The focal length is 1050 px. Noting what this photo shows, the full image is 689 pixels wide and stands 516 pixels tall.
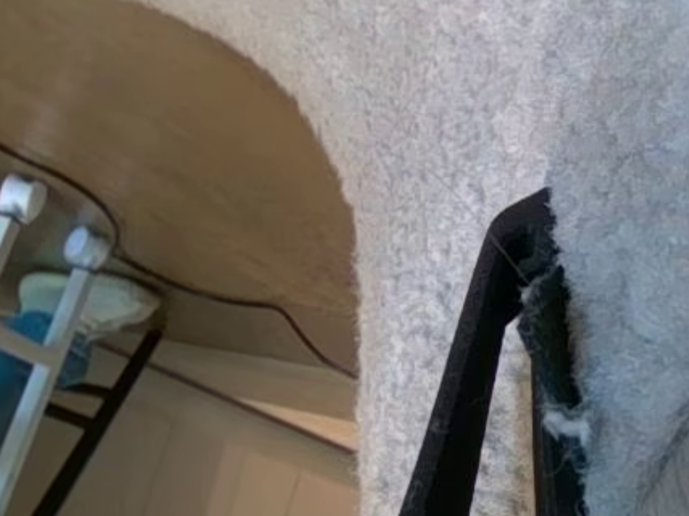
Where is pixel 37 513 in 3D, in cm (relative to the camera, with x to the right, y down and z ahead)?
(-50.4, 43.1, 185.1)

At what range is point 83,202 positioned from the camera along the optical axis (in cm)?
120.5

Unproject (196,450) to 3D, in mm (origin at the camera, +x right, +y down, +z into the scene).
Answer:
(-318, 431, 2410)

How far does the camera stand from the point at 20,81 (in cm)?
90.5

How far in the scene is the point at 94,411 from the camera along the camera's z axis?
1.895m

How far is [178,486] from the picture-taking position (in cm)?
237.9

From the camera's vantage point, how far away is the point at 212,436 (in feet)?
8.034

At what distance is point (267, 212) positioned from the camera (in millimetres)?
1041

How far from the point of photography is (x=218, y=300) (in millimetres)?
1472

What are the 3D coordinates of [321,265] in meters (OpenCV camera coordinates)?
(-0.019, 0.008, 1.152)

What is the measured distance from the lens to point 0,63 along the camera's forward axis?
878 millimetres

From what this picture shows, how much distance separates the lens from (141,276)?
149.0cm
